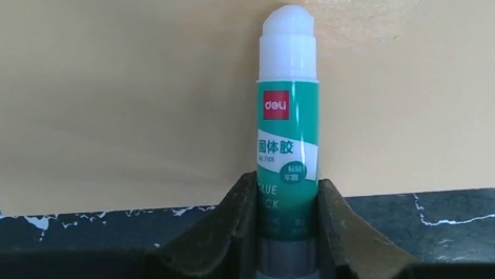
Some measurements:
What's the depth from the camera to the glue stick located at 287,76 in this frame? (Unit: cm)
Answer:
12.0 cm
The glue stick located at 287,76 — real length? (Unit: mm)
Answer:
82 mm
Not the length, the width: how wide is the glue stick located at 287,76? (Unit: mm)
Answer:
18 mm
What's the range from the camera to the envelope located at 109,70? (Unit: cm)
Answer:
13.4 cm
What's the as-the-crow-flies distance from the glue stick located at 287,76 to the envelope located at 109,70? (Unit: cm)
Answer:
6.1 cm
